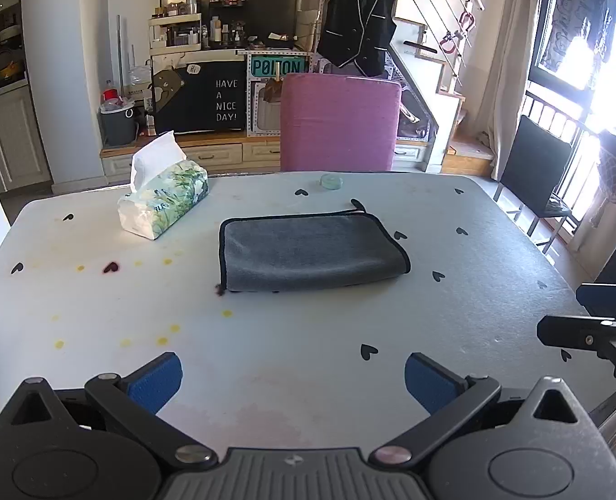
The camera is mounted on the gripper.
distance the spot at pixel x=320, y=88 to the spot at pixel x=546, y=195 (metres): 1.41
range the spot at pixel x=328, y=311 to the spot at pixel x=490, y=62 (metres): 3.17
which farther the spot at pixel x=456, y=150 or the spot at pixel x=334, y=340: spot at pixel x=456, y=150
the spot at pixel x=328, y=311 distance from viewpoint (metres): 0.47
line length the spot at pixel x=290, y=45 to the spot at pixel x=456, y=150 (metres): 1.56
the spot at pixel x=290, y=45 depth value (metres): 2.04
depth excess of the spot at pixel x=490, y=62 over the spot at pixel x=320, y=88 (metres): 0.65
